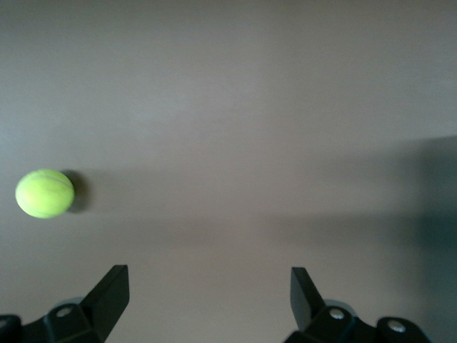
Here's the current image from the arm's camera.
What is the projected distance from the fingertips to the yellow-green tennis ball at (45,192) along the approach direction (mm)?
190 millimetres
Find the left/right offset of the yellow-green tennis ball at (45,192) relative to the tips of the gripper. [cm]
22.3 centimetres left
